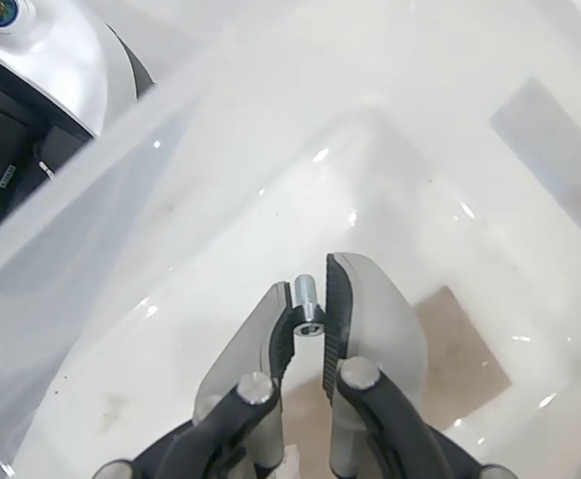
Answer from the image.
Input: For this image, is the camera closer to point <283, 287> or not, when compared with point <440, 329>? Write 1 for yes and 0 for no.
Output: 1
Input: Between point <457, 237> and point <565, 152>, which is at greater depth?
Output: point <457, 237>
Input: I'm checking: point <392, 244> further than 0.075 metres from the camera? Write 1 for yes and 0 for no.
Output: 1
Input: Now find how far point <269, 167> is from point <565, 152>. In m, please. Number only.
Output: 0.119
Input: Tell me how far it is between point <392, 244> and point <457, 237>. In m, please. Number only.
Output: 0.031
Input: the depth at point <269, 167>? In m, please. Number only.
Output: 0.192
